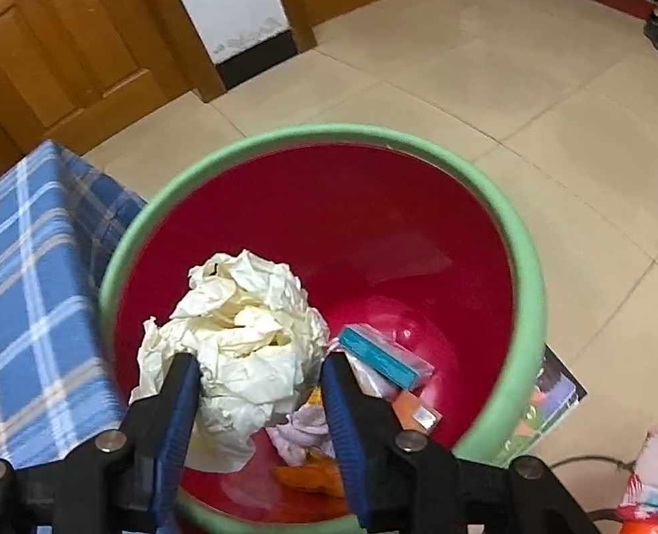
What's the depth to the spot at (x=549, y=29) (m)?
The depth of the spot at (x=549, y=29) is 1.32m.
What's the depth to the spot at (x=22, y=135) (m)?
The depth of the spot at (x=22, y=135) is 1.31m.
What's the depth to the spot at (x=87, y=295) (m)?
The depth of the spot at (x=87, y=295) is 0.20m.
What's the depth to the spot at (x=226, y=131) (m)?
The depth of the spot at (x=226, y=131) is 1.32m.
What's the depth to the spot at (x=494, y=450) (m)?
The depth of the spot at (x=494, y=450) is 0.13m.
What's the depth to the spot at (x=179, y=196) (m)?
The depth of the spot at (x=179, y=196) is 0.26m.
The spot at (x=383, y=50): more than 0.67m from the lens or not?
yes
